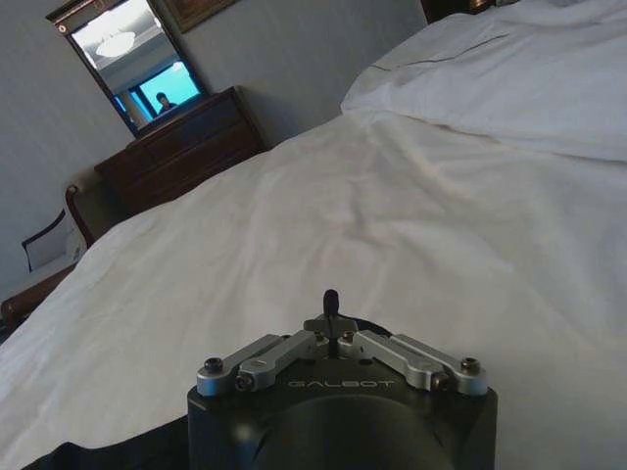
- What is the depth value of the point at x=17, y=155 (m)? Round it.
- 3.08 metres
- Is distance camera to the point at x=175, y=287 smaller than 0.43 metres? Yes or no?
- No
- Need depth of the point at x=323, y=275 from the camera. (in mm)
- 415 millimetres
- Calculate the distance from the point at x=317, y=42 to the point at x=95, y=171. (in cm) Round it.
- 192 centimetres
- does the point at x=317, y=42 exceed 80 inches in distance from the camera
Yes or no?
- Yes
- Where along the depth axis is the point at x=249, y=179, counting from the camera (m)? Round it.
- 1.02 metres
